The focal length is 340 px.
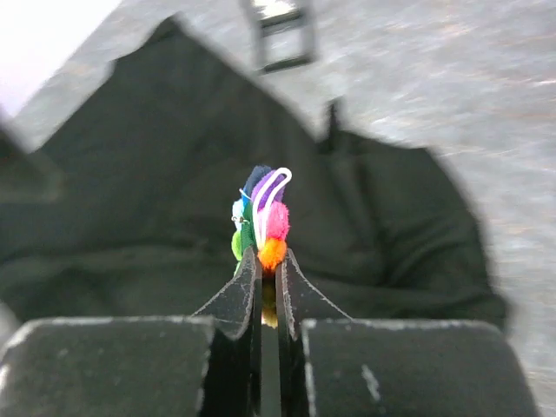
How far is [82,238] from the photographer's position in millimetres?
401

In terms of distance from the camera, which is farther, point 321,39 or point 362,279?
point 321,39

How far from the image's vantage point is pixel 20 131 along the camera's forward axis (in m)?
0.510

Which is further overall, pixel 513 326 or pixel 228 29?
pixel 228 29

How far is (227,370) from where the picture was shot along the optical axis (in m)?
0.048

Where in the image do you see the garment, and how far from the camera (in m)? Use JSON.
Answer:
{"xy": [157, 173], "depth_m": 0.405}

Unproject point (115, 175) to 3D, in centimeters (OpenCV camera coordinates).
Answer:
(-20.0, -4.2, 42.1)

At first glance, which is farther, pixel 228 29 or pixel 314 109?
pixel 228 29

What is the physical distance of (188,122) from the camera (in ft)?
1.367

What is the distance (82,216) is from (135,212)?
7.5 centimetres

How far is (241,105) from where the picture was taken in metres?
0.407

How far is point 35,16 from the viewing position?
522mm

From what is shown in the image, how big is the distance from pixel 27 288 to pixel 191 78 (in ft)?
1.065

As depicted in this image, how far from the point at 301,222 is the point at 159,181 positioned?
180 mm

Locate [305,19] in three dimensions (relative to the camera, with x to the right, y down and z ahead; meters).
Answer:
(0.036, -0.238, 0.423)

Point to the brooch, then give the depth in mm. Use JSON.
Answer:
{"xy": [264, 217], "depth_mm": 131}

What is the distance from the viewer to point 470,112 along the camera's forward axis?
33.5 cm

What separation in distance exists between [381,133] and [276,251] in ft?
0.881

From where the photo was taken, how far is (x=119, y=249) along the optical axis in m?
0.380
